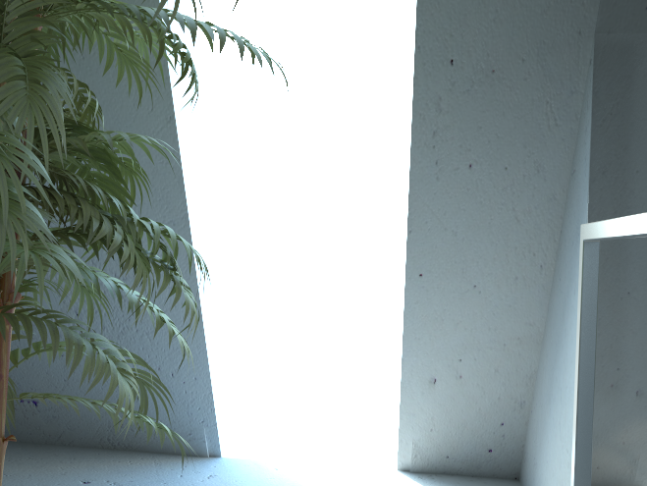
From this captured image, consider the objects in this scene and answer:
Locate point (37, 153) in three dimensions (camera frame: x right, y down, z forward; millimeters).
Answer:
(-501, -157, 1503)

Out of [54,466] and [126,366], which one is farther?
[54,466]

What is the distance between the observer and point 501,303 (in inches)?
108

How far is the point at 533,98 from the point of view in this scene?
7.62 ft

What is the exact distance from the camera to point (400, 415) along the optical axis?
10.1 feet

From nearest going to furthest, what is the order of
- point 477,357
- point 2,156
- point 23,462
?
1. point 2,156
2. point 477,357
3. point 23,462

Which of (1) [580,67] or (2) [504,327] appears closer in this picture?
(1) [580,67]

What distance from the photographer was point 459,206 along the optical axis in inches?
100.0

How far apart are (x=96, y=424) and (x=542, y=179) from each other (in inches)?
74.2

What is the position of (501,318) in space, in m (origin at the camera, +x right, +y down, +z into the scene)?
(0.56, 0.24, 2.77)

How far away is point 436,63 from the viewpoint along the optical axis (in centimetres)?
229

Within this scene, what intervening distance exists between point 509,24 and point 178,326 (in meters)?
1.45

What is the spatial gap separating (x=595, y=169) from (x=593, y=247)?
59 cm

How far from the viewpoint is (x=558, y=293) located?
101 inches

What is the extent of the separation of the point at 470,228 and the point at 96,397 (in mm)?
1527

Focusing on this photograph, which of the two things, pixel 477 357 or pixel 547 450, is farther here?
pixel 477 357

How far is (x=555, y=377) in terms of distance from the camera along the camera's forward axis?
255cm

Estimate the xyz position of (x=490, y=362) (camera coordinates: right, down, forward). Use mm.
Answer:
(545, 393, 2882)

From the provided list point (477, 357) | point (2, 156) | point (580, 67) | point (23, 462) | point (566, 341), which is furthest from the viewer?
point (23, 462)

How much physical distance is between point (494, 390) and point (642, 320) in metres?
1.33

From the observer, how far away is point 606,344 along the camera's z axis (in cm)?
194

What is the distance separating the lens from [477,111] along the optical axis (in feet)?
7.75

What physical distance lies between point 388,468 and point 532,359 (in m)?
0.75
